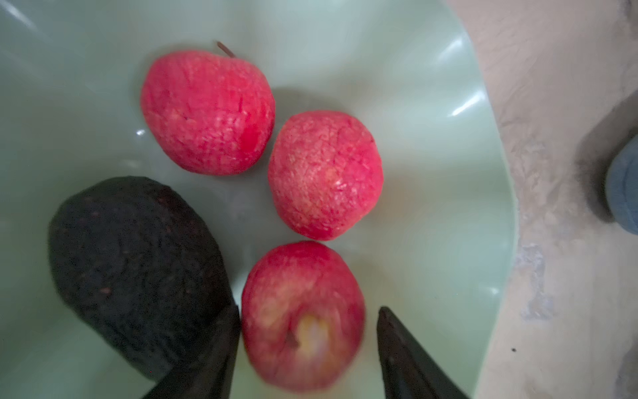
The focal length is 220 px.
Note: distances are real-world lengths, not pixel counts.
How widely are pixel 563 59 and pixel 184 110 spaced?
10.44 inches

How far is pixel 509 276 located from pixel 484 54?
0.151m

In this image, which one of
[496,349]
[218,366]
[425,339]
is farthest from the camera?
[496,349]

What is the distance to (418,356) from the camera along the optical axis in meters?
0.067

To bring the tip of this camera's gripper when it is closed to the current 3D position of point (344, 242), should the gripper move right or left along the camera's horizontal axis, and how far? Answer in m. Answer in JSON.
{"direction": "right", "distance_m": 0.023}

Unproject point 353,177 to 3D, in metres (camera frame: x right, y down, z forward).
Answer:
(0.018, -0.006, 0.089)

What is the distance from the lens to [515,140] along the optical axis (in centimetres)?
16.4

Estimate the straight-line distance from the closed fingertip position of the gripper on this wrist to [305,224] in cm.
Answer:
3.8

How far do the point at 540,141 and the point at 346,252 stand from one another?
17.0 cm

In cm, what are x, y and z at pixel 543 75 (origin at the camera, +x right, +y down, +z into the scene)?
(17.8, -8.2, 16.8)

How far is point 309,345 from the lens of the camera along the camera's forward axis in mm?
79

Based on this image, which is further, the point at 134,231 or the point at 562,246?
the point at 562,246

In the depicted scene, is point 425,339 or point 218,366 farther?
point 425,339

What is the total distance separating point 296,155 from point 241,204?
0.187 ft

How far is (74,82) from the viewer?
8.9 cm

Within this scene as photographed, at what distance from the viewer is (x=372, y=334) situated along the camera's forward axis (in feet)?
0.375

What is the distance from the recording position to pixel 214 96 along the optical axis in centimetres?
8.4

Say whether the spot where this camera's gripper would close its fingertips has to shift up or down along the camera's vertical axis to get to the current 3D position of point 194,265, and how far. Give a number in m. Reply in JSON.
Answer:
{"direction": "up", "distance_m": 0.023}

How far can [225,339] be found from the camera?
82 mm

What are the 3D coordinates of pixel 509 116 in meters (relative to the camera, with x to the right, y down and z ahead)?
(0.149, -0.052, 0.163)

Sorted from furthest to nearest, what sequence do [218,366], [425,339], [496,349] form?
[496,349]
[425,339]
[218,366]

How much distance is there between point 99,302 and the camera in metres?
0.080

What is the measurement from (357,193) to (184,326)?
0.083 metres

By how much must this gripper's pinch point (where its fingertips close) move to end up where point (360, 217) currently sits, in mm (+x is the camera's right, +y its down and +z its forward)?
(24, -41, 5)

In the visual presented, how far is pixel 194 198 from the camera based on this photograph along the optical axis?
4.86 inches
